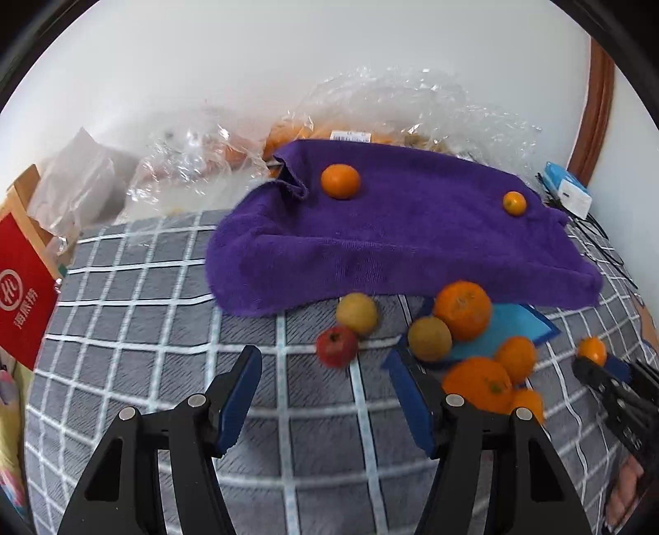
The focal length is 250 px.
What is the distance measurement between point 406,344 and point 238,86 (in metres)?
0.456

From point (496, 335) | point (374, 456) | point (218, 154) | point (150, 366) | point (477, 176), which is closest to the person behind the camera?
point (374, 456)

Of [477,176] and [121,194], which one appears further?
[121,194]

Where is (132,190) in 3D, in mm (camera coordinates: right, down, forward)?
(-216, -106, 207)

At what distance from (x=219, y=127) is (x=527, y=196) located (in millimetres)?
421

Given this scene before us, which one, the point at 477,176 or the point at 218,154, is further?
the point at 477,176

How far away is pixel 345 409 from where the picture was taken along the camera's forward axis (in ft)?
0.406

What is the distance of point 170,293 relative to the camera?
0.169m

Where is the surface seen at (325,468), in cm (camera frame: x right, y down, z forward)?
(0.0, 9.1, 10.2)

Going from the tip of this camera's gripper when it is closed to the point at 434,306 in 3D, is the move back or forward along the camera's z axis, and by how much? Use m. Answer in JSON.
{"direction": "forward", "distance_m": 0.022}

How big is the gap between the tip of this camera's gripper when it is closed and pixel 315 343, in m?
0.020

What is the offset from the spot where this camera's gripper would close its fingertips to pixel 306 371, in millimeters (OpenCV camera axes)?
(-10, 15, 8)

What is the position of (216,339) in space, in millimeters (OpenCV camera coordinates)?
(-68, 34, 147)

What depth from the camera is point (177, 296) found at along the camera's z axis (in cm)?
16.7

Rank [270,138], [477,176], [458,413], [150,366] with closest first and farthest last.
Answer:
[458,413] → [150,366] → [477,176] → [270,138]

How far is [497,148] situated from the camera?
0.324 meters

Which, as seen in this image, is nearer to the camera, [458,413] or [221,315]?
[458,413]

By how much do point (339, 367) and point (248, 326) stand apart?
62mm

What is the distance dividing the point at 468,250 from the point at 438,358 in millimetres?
120

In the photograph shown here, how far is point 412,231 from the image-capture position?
21.4 cm

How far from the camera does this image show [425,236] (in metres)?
0.211

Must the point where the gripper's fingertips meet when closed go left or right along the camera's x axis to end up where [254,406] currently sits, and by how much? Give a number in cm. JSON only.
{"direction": "left", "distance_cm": 3.8}

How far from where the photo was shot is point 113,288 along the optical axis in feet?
0.546

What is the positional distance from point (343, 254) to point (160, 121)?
0.478 meters

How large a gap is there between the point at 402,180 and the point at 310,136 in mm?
146

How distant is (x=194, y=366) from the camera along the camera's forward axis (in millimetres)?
135

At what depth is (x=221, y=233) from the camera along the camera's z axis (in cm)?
15.4
